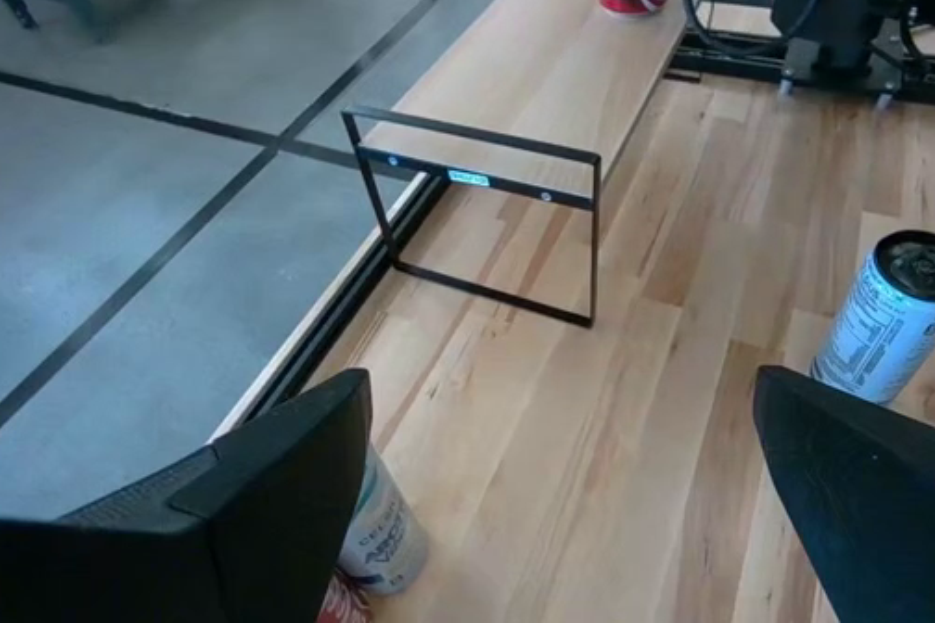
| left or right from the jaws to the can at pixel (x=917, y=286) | Right |
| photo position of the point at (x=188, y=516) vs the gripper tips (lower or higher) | Lower |
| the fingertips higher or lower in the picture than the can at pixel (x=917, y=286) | Lower |
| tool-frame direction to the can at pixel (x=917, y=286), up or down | Down |
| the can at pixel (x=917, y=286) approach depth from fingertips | 21.3 centimeters |
